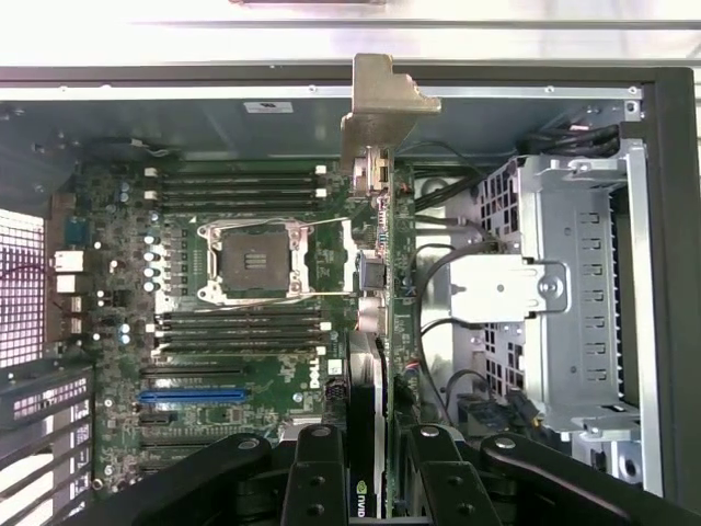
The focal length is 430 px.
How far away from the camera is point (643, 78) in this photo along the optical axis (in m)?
0.25

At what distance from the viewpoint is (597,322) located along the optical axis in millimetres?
310

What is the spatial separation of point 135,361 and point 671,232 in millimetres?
409

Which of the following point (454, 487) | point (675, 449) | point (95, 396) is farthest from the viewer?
point (95, 396)

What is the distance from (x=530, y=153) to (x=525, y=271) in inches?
3.87

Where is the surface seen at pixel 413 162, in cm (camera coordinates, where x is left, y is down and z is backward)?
(-5.9, -9.7, -39.6)

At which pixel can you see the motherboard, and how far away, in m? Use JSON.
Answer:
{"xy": [122, 318], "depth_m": 0.377}

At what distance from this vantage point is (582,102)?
0.855ft

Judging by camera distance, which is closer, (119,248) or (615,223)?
(615,223)

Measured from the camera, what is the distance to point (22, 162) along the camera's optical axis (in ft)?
0.94

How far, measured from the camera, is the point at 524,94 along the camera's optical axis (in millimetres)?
249

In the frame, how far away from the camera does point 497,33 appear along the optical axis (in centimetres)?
42.7

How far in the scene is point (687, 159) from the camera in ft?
0.82

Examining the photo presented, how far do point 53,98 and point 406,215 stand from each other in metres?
0.27

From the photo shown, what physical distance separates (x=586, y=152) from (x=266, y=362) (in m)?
0.30

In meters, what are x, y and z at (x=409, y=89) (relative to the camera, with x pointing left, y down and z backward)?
(-0.017, -0.051, -0.123)

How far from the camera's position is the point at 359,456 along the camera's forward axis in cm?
12.8
